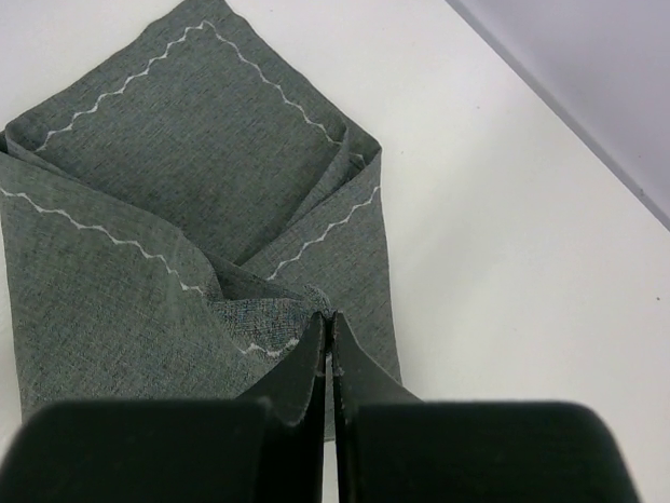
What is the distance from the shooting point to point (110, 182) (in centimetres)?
27.9

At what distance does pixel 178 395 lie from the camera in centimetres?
25.6

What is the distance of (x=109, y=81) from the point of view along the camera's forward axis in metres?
0.29

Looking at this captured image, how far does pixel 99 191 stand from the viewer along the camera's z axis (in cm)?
25.8

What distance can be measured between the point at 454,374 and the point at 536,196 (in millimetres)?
189

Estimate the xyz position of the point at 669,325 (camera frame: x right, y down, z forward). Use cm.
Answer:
(33.9, 7.5, 42.4)

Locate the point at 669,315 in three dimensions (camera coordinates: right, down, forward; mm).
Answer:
(341, 66, 427)

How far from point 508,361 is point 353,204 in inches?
7.45

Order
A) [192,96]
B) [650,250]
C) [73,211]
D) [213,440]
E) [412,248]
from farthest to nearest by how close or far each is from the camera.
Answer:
1. [650,250]
2. [412,248]
3. [192,96]
4. [73,211]
5. [213,440]

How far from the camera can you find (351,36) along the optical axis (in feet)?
1.21

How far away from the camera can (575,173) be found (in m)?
0.42

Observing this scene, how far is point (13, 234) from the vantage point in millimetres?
246

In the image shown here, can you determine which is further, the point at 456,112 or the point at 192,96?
the point at 456,112

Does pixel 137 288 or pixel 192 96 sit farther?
pixel 192 96

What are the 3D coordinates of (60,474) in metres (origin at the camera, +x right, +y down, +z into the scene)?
(-0.020, 0.016, 0.030)

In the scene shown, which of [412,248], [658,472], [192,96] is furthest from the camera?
[658,472]

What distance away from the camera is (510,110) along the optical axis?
16.20 inches

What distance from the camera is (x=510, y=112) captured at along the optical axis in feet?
1.35

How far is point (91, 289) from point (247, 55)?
0.683 feet

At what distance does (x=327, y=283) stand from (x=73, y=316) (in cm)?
16.4

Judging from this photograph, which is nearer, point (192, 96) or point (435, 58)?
point (192, 96)

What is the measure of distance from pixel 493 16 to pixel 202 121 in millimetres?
318

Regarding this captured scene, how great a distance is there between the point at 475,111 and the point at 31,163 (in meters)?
0.36
